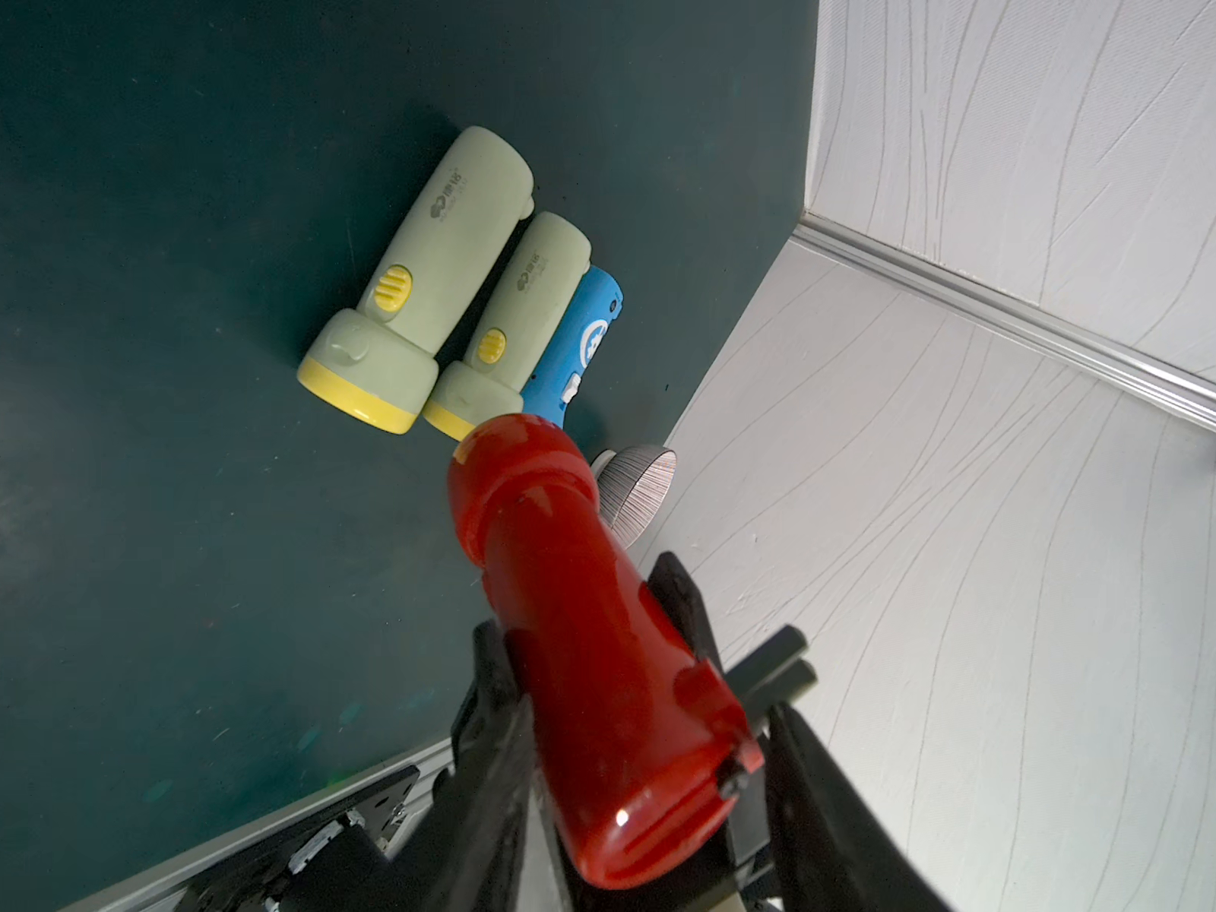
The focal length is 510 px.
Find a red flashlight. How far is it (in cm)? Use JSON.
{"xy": [642, 733], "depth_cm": 9.0}
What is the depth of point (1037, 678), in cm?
56.7
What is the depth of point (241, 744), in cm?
28.4
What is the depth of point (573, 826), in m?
0.087
